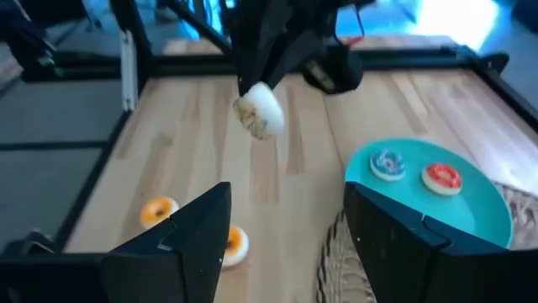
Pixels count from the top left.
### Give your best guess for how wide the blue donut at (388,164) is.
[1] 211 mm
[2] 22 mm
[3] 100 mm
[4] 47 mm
[4] 47 mm

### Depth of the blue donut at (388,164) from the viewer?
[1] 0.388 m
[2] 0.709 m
[1] 0.388 m

